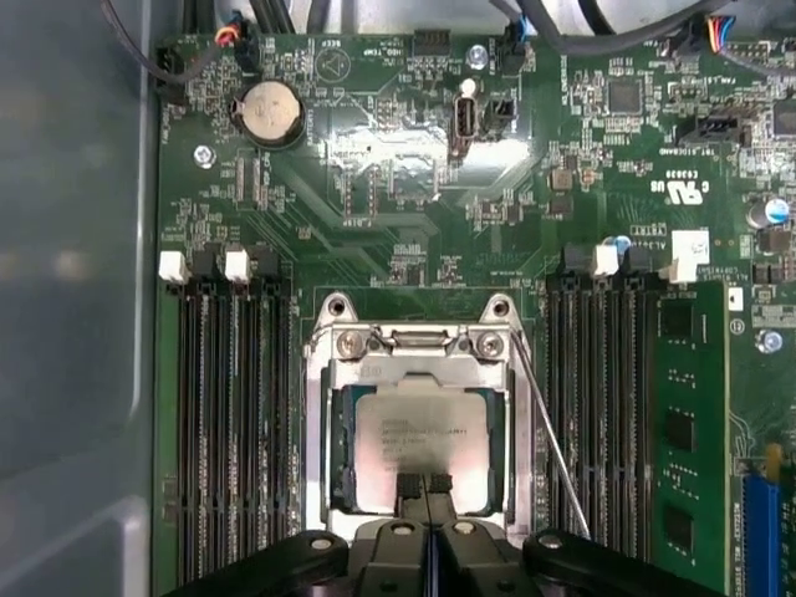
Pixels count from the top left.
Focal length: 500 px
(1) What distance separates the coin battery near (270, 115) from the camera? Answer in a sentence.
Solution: From where the picture was taken, the coin battery near (270, 115) is about 0.165 m away.
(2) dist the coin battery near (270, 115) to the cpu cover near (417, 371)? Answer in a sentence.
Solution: Measured in 3D, the distance from the coin battery near (270, 115) to the cpu cover near (417, 371) is 0.098 m.
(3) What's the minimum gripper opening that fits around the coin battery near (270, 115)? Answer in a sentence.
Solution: Measured across, the coin battery near (270, 115) comes to 0.025 m.
